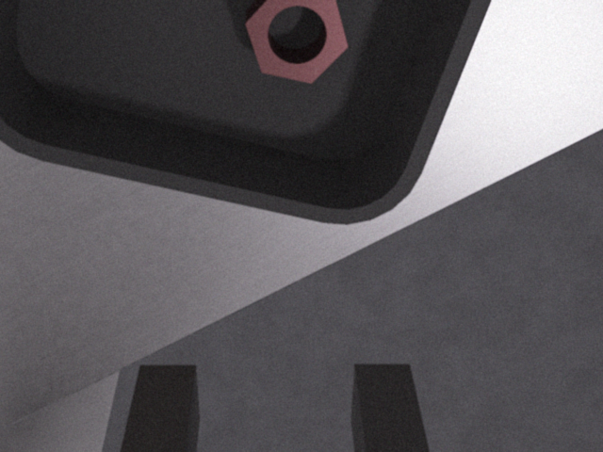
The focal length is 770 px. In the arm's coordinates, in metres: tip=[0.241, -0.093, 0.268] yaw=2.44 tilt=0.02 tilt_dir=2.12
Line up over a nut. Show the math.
Nut: at (301, 57)
Where the gripper would land: (264, 45)
Gap right in the image ≈ 0.016 m
Gap up in the image ≈ -0.008 m
Image right, in the arm's axes = (cos(yaw), sin(yaw)) = (cos(2.44), sin(2.44)) = (-0.764, 0.645)
Image up, in the arm's axes = (-sin(yaw), cos(yaw)) = (-0.645, -0.764)
Move = gap right * image right + gap up * image up = 0.016 * (-0.764, 0.645) + (-0.008) * (-0.645, -0.764) = (-0.007, 0.016) m
New position = tip + move = (0.241, -0.093) + (-0.007, 0.016) = (0.234, -0.077) m
Distance to move = sqrt((-0.007)^2 + 0.016^2) = 0.017 m
Lined up already (within 0.02 m)? 0.017 < 0.02, so yes
